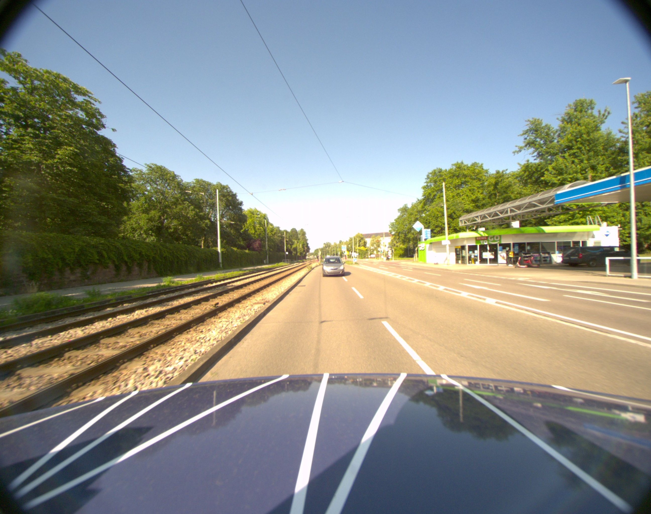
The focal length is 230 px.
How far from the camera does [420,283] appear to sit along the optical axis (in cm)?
1269

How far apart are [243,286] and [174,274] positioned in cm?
1204

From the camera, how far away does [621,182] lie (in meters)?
12.3

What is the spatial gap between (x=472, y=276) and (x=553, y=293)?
299 inches

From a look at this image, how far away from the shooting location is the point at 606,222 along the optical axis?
27211mm

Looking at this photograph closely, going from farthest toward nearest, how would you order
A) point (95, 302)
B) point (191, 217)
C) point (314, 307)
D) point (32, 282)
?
point (191, 217) > point (32, 282) > point (95, 302) > point (314, 307)

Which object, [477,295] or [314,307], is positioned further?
[477,295]

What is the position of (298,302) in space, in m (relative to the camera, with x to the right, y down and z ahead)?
(-1.05, 1.61, 8.59)

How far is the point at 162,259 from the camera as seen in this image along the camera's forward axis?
63.2 ft

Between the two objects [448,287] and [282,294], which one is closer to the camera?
[282,294]

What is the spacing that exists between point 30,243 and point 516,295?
21479 millimetres

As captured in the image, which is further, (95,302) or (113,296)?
(113,296)

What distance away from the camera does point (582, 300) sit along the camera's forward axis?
25.1ft

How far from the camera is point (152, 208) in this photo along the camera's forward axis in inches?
1160

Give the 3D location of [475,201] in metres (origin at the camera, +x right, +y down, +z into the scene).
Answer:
(32.68, -12.70, 50.25)

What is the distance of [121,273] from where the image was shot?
1583 centimetres

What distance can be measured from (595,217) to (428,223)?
23587 millimetres

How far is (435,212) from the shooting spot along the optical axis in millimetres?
48509

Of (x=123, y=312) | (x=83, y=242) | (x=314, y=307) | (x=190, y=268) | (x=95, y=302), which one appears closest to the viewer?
(x=314, y=307)

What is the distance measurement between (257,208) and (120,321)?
58508mm

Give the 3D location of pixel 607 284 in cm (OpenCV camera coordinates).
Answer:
(1336, 119, 1087)

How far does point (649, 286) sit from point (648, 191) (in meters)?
7.42

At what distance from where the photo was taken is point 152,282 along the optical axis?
15999mm
